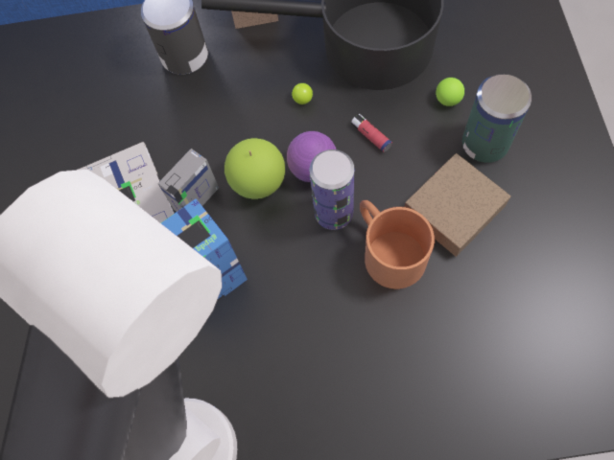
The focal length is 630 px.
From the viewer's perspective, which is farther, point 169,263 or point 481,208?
point 481,208

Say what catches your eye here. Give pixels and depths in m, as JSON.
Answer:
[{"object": "battery", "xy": [371, 132], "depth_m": 0.891}, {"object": "ball", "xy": [306, 152], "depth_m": 0.829}]

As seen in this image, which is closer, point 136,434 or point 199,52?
point 136,434

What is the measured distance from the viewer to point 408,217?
794 mm

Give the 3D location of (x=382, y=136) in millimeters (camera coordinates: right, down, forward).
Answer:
(106, -132, 888)

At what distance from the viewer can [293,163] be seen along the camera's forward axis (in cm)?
84.2

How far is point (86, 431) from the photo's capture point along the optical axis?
0.34 metres

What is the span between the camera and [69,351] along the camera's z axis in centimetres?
32.1

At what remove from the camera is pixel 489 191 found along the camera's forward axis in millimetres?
830

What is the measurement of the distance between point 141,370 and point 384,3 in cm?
80.8

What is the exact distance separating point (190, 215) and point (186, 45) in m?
0.32

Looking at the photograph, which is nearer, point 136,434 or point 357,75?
point 136,434

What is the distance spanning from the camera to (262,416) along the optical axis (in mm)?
771

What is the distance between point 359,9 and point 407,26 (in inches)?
3.22

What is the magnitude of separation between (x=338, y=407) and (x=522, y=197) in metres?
0.38

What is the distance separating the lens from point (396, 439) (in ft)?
2.46

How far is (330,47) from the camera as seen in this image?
91.5 centimetres

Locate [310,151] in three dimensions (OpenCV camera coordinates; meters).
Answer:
(0.004, -0.103, 0.828)
